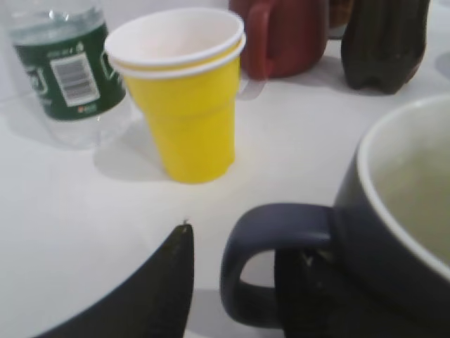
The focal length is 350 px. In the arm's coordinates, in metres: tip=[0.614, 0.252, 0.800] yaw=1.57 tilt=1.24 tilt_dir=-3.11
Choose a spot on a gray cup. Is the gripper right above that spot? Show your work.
Gray cup: at (394, 233)
Spot straight below the gripper: (238, 317)
Error right in the picture ≈ 0.037 m
Error up in the picture ≈ -0.021 m, after correcting for the viewing angle (in raw pixels, the point is above the landing spot)
Picture right, in the arm's axes = (cos(yaw), sin(yaw)) = (cos(1.57), sin(1.57)) = (0.001, 1.000)
Picture up, in the arm's axes = (-sin(yaw), cos(yaw)) = (-1.000, 0.001)
Move = error right × picture right + error up × picture up = 0.037 × (0.001, 1.000) + (-0.021) × (-1.000, 0.001) = (0.021, 0.037) m
Goal = tip + move = (0.614, 0.252) + (0.021, 0.037) = (0.635, 0.289) m
Distance to move = √(0.021² + 0.037²) = 0.043 m
Lined up (within 0.02 m)? 0.043 ≥ 0.02, so no
